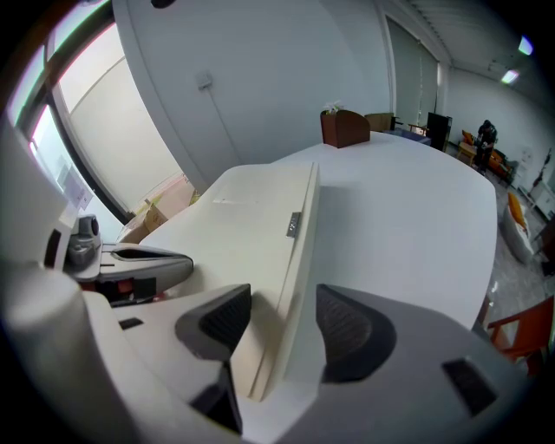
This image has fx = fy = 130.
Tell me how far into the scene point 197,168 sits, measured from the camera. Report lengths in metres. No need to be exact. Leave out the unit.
0.75

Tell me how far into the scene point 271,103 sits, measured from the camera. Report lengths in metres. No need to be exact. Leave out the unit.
0.70

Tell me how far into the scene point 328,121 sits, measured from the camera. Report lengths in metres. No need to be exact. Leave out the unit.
0.37

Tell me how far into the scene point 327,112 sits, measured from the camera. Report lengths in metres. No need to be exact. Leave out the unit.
0.37

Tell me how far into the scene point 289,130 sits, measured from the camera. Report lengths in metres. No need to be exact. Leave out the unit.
0.85

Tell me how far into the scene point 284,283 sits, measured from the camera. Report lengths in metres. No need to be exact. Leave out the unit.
0.11

